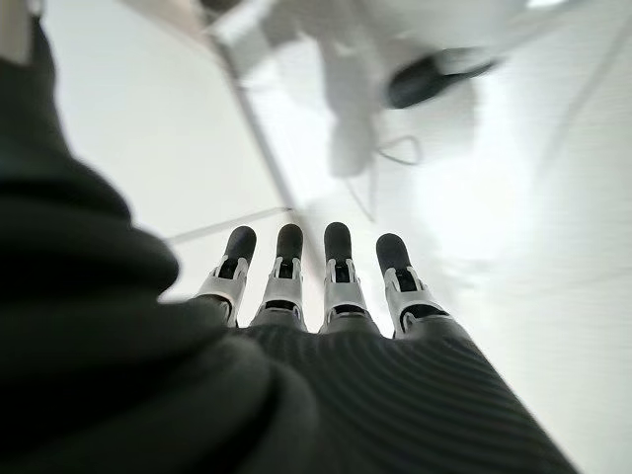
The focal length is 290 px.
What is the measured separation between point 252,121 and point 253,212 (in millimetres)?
173

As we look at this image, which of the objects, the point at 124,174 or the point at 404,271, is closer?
the point at 404,271

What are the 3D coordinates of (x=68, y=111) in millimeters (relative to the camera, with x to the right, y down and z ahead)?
(-165, -95, 220)

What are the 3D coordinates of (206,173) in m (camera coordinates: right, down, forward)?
(-0.092, -0.073, 0.326)

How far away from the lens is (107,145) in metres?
0.236

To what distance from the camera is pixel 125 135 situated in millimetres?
254

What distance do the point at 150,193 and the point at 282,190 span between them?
0.784 ft

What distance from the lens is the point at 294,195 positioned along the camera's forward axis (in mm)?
480

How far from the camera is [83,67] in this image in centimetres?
24.5

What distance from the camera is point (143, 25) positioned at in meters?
0.330

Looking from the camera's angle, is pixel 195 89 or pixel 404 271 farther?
pixel 195 89

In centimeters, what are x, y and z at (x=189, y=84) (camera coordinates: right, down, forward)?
(-12.3, -18.8, 35.9)

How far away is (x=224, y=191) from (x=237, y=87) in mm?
218

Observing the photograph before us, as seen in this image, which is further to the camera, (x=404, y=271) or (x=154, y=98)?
(x=154, y=98)

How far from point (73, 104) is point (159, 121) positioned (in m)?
0.079

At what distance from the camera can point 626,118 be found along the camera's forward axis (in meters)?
0.274

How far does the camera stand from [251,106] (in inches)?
18.39

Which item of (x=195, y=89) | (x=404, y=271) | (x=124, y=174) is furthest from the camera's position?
(x=195, y=89)

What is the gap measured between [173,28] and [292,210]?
28.5 centimetres

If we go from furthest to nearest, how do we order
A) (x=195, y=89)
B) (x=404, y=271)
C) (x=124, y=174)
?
(x=195, y=89) → (x=124, y=174) → (x=404, y=271)

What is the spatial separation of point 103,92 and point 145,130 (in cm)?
4.2

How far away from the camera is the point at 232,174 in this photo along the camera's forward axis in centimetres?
36.7

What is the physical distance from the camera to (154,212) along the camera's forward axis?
0.249m
